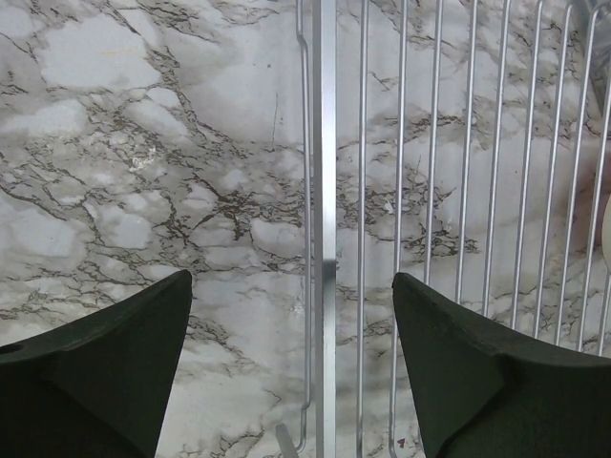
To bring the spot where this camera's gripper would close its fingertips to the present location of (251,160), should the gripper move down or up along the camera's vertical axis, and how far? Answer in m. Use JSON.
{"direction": "up", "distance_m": 0.065}

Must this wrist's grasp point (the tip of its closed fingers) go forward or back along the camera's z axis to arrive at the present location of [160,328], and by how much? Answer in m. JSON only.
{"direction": "back", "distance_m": 0.031}

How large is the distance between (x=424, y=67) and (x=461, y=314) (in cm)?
22.0

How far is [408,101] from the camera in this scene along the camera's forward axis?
0.866 ft

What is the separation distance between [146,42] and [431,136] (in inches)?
7.74

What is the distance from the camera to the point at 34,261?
0.689 ft

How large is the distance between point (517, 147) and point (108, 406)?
32.1cm

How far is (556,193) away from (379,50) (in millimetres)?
199

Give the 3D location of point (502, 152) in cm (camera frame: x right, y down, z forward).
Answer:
(15.4, -6.5, 29.5)

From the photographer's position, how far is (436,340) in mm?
100

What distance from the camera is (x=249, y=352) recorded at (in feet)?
0.841

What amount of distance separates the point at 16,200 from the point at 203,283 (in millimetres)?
112

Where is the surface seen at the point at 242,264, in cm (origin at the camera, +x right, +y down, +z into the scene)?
(-4.3, 2.0, 24.6)

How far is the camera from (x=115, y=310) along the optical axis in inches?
4.01

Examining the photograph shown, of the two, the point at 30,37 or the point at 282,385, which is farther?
the point at 282,385

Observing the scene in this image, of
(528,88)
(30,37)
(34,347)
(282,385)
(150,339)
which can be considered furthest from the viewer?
(528,88)

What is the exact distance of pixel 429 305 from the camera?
0.107m

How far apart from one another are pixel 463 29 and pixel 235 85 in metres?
0.172

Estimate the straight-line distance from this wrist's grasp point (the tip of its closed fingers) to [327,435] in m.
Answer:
0.080

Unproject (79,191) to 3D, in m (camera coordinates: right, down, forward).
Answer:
(-0.131, -0.024, 0.211)

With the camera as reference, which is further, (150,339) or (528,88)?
(528,88)

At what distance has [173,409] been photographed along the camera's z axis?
247 millimetres

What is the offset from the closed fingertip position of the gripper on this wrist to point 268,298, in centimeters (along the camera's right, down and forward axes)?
(-2.0, 2.5, 10.6)

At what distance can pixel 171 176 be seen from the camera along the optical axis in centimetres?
22.5

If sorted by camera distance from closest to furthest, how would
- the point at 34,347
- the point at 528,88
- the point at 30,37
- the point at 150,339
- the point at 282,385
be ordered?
1. the point at 34,347
2. the point at 150,339
3. the point at 30,37
4. the point at 282,385
5. the point at 528,88

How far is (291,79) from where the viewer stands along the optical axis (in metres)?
0.237
